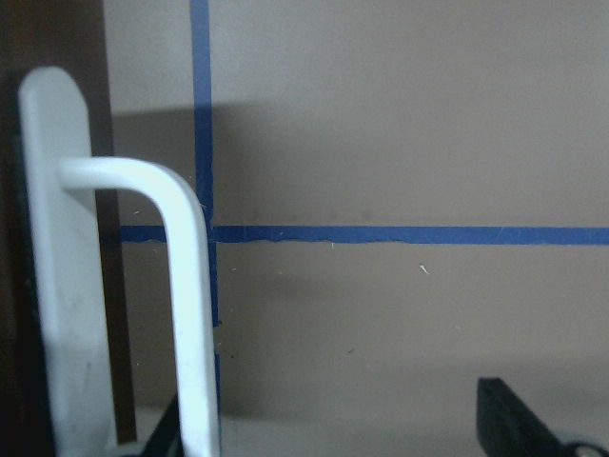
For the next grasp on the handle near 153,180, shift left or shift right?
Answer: Left
